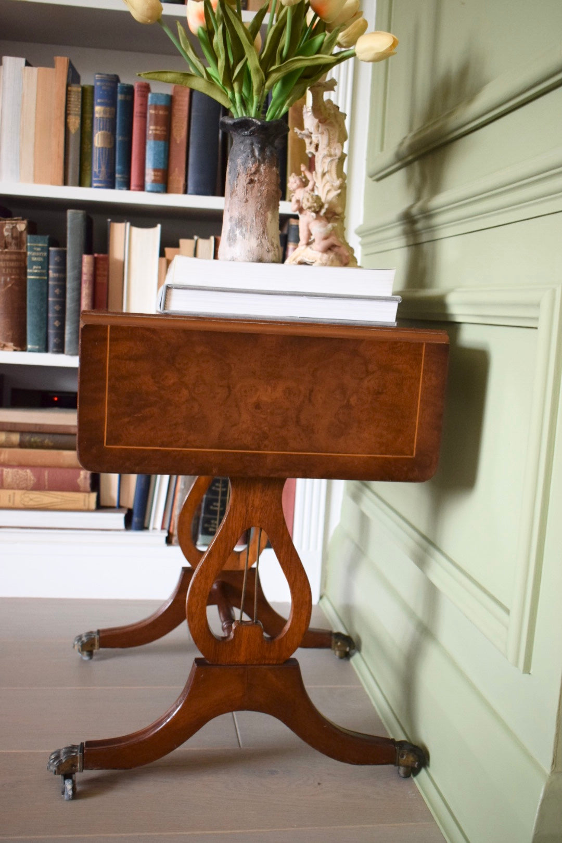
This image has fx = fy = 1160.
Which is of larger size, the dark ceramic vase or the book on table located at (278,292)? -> The book on table.
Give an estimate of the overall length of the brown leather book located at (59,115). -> Around 0.7 ft.
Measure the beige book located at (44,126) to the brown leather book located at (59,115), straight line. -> Around 0.1 ft.
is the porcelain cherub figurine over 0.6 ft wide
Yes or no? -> No.
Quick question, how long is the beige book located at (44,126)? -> Around 0.7 ft.
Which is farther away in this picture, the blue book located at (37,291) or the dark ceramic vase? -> The blue book.
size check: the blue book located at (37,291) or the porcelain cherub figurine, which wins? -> The porcelain cherub figurine.
